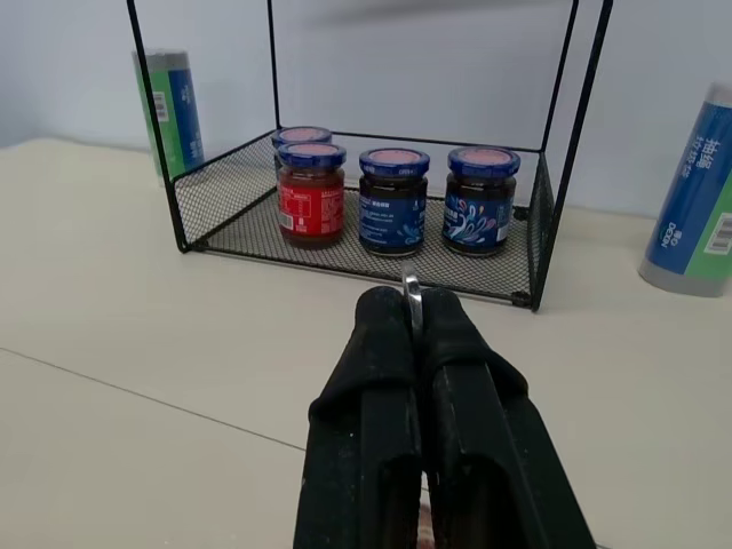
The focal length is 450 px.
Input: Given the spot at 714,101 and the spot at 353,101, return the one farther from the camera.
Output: spot at 353,101
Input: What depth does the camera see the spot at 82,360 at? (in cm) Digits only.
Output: 26.6
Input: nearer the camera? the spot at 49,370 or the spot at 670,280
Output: spot at 49,370
